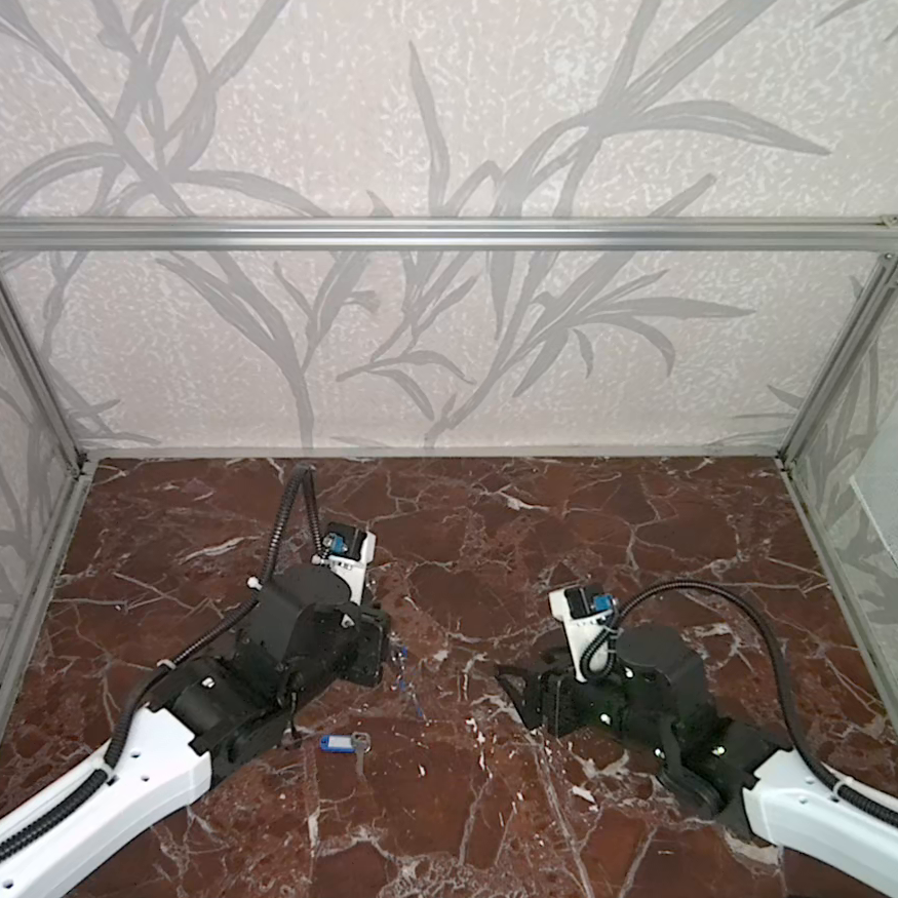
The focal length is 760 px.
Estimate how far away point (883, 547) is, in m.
0.88
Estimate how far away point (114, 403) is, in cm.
120.4
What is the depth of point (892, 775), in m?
0.90
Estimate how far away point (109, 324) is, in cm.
109.1
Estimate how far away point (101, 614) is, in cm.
105.2
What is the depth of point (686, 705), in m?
0.63
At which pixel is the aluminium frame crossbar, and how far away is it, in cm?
(826, 236), 97.6 cm
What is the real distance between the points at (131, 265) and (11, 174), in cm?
16.9
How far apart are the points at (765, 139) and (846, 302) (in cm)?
29.8
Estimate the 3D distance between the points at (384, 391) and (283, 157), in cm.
38.3
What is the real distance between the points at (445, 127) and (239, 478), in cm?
60.6
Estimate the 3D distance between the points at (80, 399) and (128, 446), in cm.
11.5
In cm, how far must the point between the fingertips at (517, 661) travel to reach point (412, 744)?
19.1
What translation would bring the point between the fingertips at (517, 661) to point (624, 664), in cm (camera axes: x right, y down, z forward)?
6.3, -3.2, -18.4
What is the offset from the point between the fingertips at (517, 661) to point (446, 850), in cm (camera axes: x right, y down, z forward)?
-7.7, 21.4, 1.4
